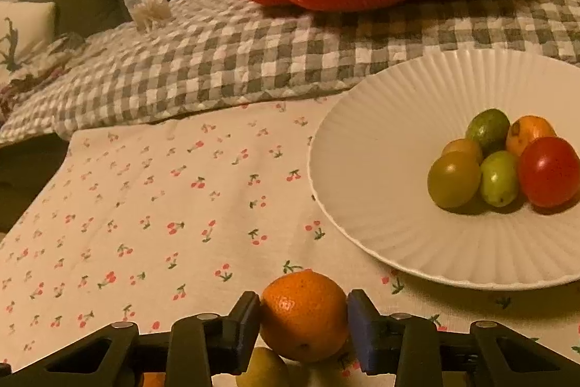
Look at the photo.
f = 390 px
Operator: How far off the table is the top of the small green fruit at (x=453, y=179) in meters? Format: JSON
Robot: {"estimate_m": 0.033}
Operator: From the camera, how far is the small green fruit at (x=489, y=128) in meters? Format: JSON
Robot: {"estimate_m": 0.214}
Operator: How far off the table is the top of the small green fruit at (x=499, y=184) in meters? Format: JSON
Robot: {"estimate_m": 0.027}
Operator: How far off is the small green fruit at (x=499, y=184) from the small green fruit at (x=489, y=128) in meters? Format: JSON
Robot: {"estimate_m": 0.047}
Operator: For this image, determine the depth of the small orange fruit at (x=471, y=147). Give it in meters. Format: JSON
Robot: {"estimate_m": 0.206}
